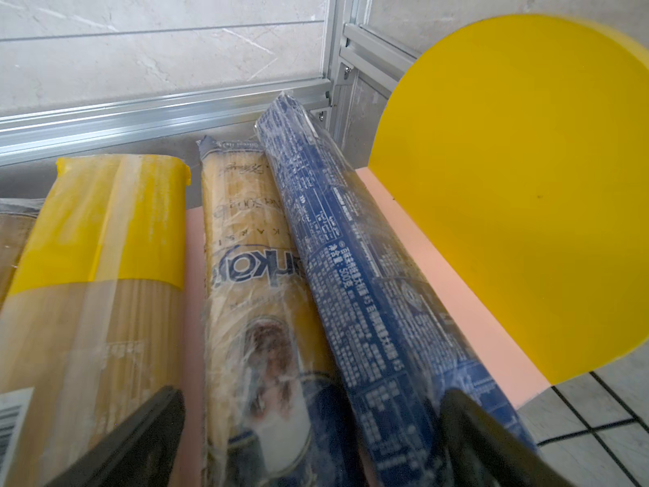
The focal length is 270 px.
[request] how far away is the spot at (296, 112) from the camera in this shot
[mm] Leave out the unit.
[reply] 192
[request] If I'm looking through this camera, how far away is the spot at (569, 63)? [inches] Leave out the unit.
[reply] 4.6
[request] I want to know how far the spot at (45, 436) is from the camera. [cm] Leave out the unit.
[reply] 9.0
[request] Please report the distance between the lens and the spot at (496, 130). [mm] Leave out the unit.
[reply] 150
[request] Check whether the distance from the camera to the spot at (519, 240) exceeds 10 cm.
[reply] yes
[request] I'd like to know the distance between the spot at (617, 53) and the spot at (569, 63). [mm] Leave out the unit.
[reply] 14
